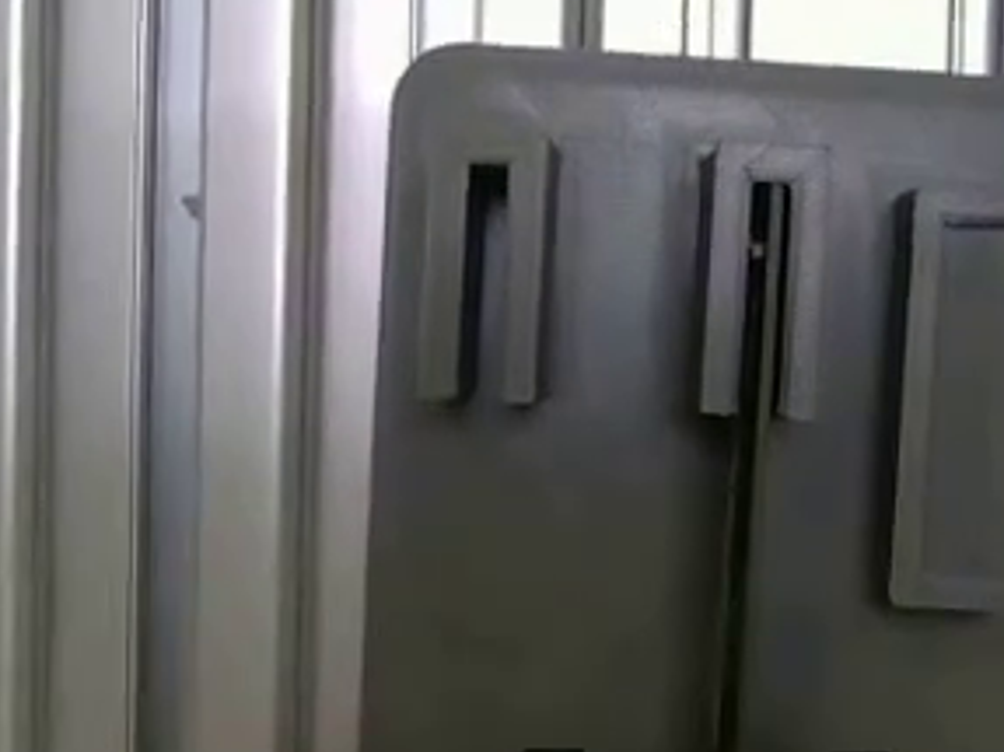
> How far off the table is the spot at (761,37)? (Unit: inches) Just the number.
0.0
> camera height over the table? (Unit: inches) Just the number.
8.1
